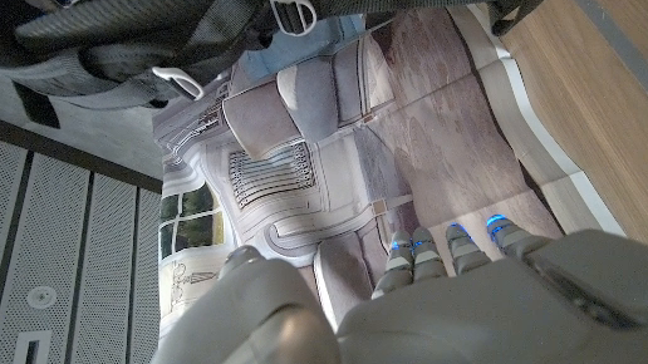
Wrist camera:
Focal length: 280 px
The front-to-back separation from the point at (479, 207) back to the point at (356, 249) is 4.0 inches.
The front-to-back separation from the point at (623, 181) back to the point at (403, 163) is 9.1 inches.
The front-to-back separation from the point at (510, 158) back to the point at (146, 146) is 40.8 inches.
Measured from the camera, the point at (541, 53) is 14.2 inches away.
